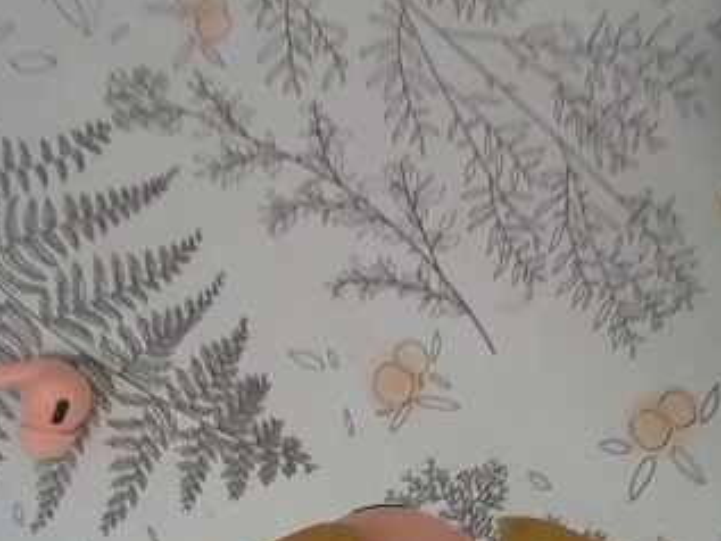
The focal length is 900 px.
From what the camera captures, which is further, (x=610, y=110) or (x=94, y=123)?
(x=94, y=123)

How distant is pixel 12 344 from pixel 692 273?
17.1 cm

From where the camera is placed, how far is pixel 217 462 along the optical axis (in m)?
0.223

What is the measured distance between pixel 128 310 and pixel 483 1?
0.393 feet

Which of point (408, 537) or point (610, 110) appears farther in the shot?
point (610, 110)

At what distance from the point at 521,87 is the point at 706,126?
0.046m

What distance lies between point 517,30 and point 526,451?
105 millimetres

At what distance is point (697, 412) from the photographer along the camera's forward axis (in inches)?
8.09

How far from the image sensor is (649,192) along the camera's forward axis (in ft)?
0.701

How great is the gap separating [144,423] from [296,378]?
4.0 centimetres

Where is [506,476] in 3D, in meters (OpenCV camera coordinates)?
(0.035, 0.048, 0.211)

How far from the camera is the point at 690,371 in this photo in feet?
0.679

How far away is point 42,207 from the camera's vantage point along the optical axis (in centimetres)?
23.9

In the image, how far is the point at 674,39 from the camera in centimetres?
21.7

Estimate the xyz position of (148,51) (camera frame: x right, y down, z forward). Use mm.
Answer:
(-56, -58, 240)

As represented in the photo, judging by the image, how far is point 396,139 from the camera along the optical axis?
0.226 meters

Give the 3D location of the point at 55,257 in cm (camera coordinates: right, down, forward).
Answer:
(-7.8, -0.3, 23.6)

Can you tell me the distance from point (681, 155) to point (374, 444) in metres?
0.102

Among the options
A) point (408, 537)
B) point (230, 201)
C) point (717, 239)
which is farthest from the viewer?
point (230, 201)

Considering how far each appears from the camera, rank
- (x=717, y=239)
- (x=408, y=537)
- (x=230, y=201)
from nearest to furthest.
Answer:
(x=408, y=537), (x=717, y=239), (x=230, y=201)

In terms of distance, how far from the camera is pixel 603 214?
21.5cm

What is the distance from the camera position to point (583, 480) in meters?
0.208

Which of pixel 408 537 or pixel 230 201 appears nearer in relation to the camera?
pixel 408 537
